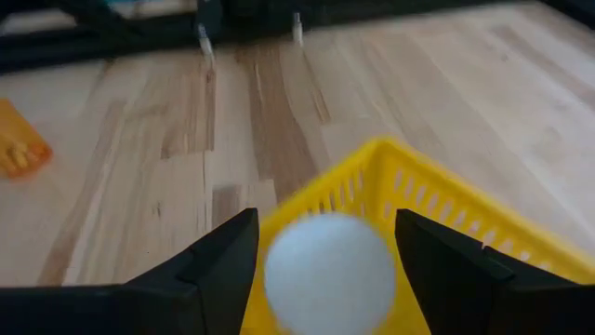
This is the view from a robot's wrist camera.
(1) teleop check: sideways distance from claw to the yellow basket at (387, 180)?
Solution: Right 0.035 m.
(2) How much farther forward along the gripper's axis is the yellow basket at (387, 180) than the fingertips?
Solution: Roughly 0.054 m.
